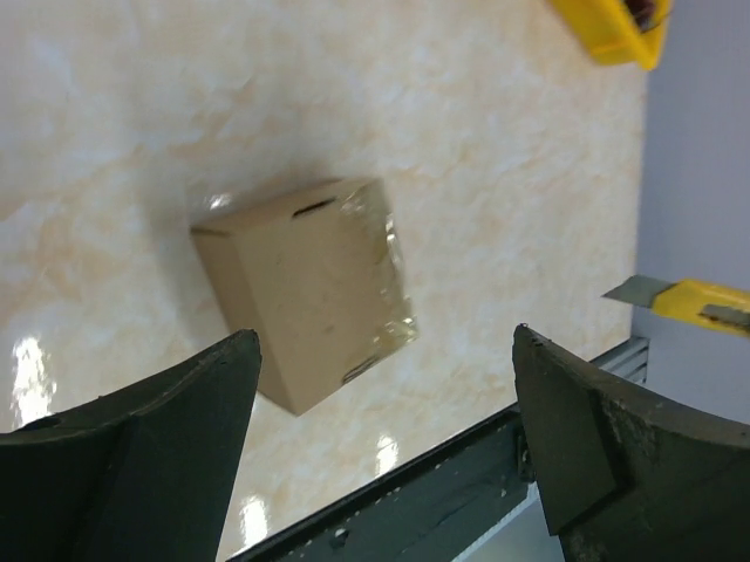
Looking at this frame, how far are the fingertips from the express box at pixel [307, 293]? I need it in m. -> 0.115
